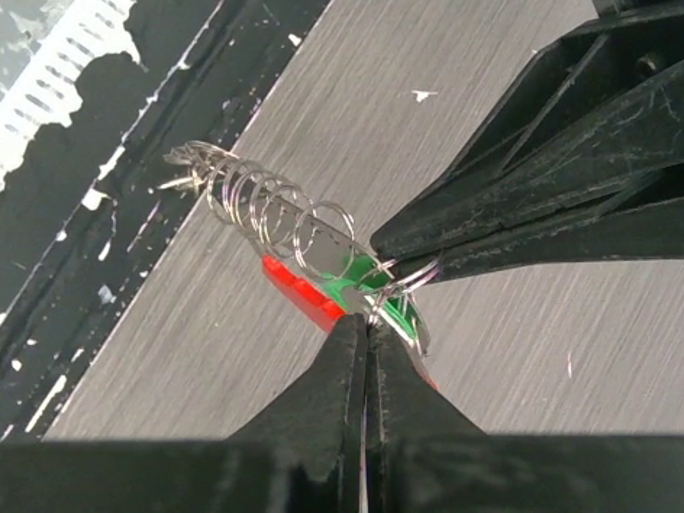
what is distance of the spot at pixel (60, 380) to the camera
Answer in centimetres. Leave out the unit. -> 41.7
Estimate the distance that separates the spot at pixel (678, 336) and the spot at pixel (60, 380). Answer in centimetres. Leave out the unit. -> 58.9
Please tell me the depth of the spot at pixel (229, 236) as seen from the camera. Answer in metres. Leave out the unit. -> 0.450
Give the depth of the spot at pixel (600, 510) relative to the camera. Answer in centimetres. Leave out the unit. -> 3.2
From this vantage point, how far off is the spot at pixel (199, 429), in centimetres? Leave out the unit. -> 45.6
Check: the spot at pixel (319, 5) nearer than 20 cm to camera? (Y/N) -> N
